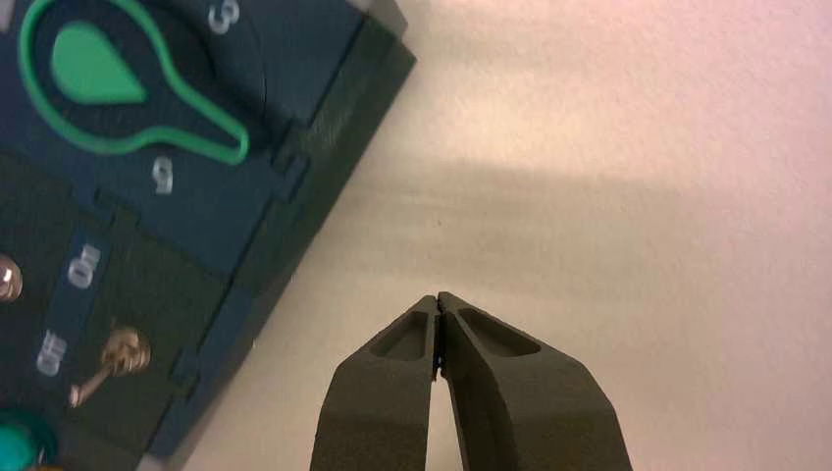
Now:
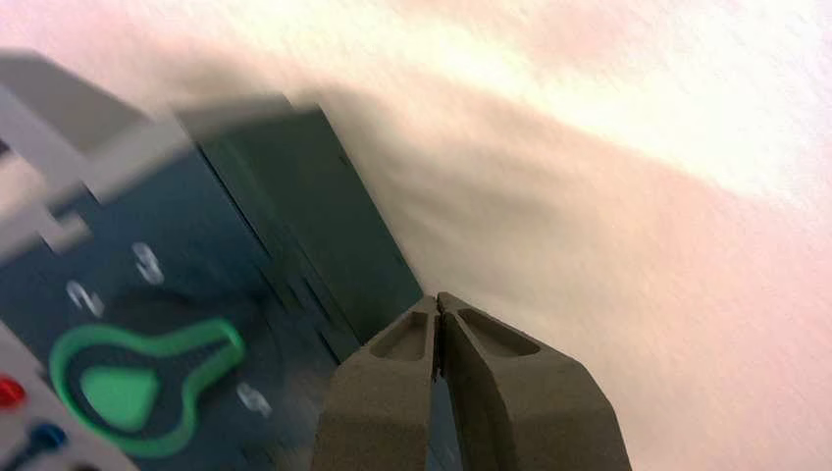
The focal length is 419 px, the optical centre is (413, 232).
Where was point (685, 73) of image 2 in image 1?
out of view
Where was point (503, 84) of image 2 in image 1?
out of view
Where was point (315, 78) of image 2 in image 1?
out of view
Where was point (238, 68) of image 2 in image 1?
out of view
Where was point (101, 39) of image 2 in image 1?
out of view
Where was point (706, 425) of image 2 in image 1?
[517, 41]
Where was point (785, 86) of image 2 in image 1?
out of view
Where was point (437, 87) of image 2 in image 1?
out of view
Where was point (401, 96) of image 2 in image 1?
out of view
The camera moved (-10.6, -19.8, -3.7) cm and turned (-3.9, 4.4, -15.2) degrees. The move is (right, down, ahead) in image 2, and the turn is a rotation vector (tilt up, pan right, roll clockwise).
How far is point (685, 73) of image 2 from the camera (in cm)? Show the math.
Same point in image 1: out of view, so can't triangulate
Depth ≈ 17.4 cm
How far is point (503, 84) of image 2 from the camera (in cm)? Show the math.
Same point in image 1: out of view, so can't triangulate
Depth ≈ 18.3 cm
